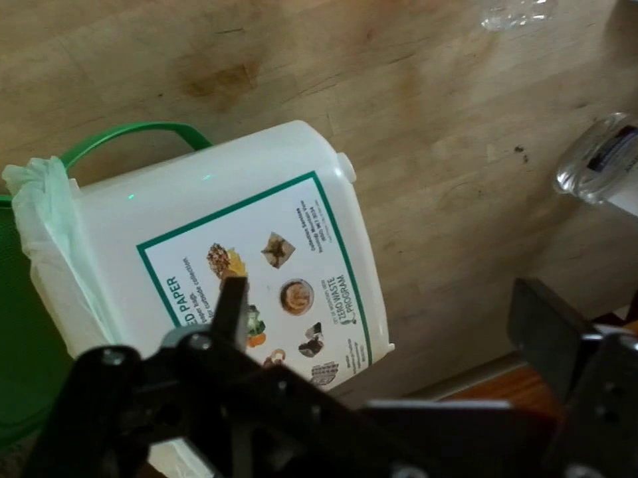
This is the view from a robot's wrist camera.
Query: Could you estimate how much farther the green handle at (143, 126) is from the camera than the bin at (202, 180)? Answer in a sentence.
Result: Compared with the bin at (202, 180), the green handle at (143, 126) is farther from the lens by 2.4 inches.
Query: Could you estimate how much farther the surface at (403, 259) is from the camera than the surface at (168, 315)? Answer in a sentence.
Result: Compared with the surface at (168, 315), the surface at (403, 259) is farther from the lens by 10.8 inches.
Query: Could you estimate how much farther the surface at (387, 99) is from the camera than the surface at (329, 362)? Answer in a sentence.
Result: Compared with the surface at (329, 362), the surface at (387, 99) is farther from the lens by 4.3 inches.
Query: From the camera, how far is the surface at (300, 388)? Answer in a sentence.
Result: The distance from the camera to the surface at (300, 388) is 3.6 inches.
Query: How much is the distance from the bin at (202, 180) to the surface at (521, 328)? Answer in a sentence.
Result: Measured point to point, the bin at (202, 180) and the surface at (521, 328) are 8.4 inches apart.
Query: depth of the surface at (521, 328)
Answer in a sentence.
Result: Measured from the camera, the surface at (521, 328) is 6.1 inches away.
